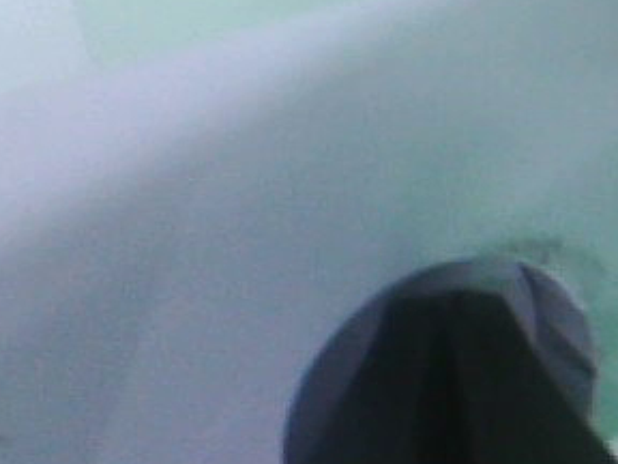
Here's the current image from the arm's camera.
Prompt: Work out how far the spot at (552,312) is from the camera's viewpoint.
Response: 4.3in

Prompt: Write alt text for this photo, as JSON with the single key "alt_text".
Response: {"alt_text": "Blurry close-up of a pale lavender and greenish surface, with a dark, round-topped shape at the lower right."}

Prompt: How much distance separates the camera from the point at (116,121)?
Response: 3.5in

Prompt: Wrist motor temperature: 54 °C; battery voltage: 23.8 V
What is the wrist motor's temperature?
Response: 54 °C

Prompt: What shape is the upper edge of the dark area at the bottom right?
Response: Rounded, like an arch

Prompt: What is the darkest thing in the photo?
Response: It's a dark, blurry thing with a curved top at the lower right, possibly part of the gripper, but it's too unclear to be sure.

